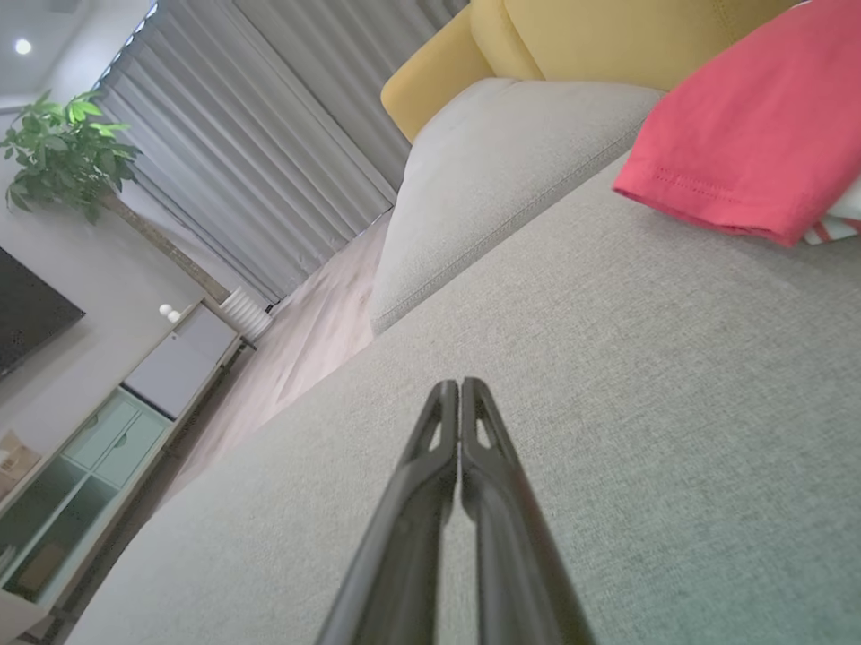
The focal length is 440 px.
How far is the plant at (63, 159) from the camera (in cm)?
278.5
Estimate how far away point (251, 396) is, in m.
2.338
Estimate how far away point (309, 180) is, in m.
3.596
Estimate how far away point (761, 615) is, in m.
0.124
